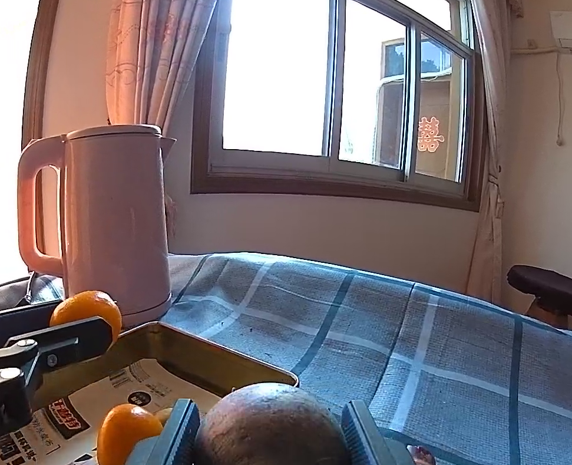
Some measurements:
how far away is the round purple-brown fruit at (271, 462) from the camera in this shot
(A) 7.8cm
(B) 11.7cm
(A) 7.8cm
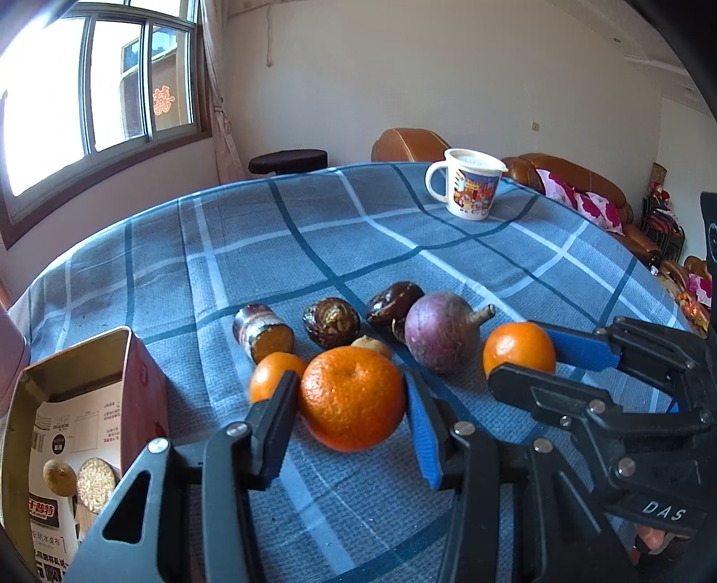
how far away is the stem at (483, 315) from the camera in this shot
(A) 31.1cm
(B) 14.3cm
(B) 14.3cm
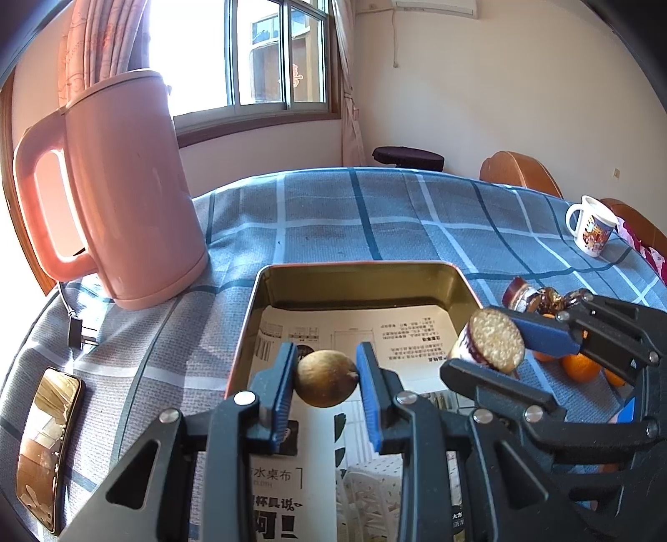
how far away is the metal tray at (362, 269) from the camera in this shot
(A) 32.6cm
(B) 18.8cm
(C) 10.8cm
(B) 18.8cm
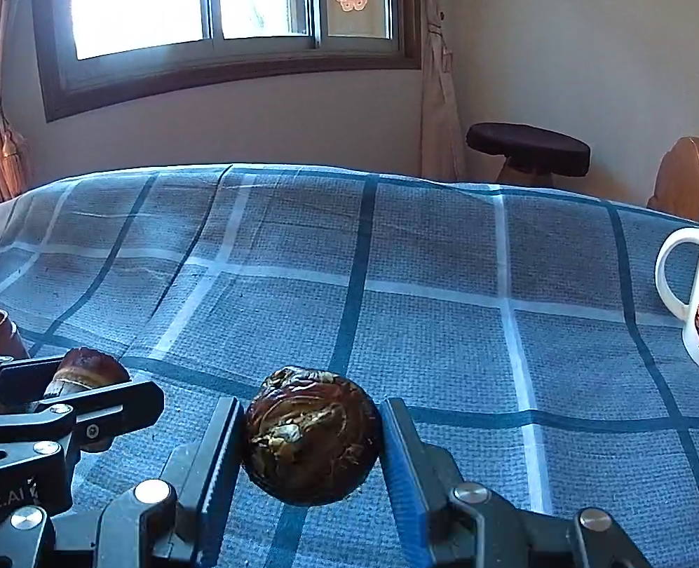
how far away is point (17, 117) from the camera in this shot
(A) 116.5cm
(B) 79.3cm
(B) 79.3cm
